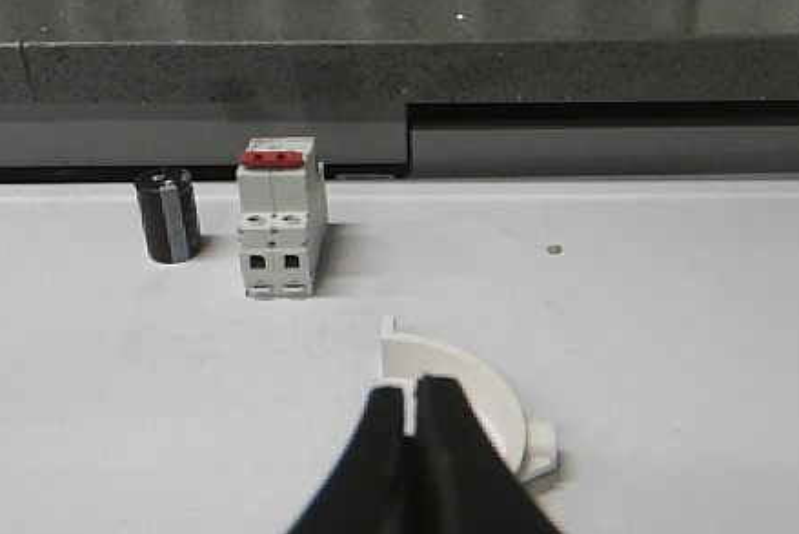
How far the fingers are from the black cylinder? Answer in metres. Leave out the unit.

0.388

